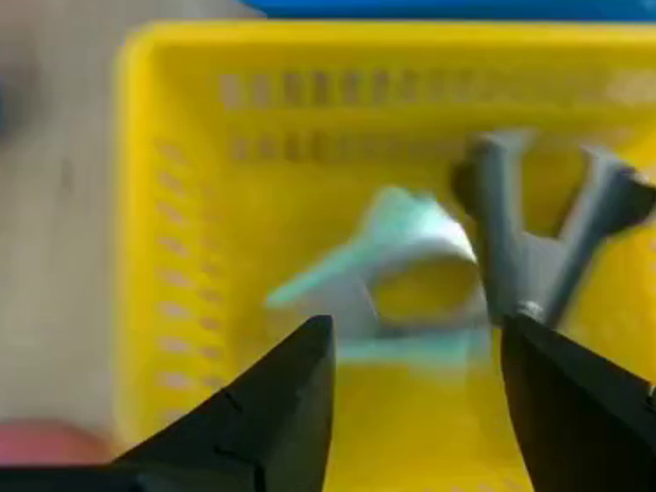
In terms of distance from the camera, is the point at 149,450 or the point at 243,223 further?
the point at 243,223

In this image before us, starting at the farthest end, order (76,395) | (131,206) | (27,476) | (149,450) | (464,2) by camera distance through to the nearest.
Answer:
(76,395)
(464,2)
(131,206)
(149,450)
(27,476)

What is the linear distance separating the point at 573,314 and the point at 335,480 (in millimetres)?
84

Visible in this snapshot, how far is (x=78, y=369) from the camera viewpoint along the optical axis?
0.516ft

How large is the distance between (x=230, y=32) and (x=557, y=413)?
0.310ft

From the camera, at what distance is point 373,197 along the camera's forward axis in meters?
0.17

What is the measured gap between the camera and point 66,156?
17.2 cm

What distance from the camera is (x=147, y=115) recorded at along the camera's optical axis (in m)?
0.11

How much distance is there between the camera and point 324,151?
0.520 ft

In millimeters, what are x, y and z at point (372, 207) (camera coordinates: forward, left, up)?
(170, -13, 11)

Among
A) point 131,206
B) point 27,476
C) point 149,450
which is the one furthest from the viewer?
point 131,206

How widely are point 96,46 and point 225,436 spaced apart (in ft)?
0.51

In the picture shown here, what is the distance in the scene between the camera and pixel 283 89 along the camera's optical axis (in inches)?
5.23

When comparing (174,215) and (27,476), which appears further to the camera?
(174,215)

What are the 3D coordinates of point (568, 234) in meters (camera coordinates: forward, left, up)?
(0.152, -0.065, 0.003)

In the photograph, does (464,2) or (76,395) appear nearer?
(464,2)

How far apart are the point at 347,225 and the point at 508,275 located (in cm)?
4.9

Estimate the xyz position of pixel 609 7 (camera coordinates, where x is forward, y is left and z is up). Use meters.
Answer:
(0.142, -0.072, 0.061)

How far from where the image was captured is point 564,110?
5.83 inches

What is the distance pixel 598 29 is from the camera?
0.13 metres

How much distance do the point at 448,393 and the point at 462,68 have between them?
8.7 cm

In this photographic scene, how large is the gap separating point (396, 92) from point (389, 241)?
36 millimetres

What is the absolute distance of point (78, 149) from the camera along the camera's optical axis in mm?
173
